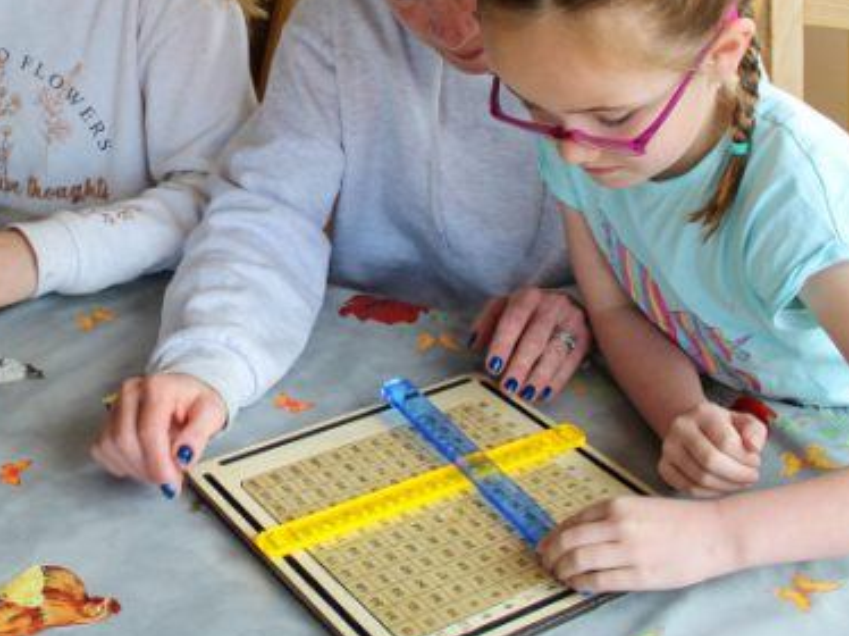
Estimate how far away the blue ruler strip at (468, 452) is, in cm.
97.5
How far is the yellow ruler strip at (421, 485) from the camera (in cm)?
94.2
